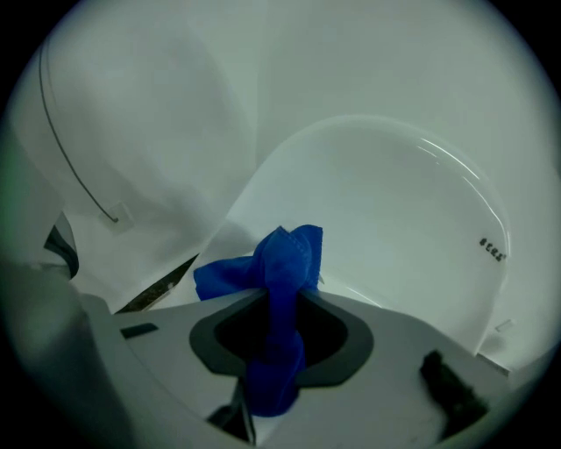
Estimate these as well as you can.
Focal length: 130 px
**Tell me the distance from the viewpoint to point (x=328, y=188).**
0.131 metres

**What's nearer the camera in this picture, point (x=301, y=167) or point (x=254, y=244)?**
Point (x=301, y=167)

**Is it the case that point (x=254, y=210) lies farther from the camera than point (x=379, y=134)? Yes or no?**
Yes

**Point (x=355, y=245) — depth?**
0.131 metres

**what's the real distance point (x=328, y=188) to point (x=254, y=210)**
0.091 metres

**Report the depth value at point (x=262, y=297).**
0.088 metres

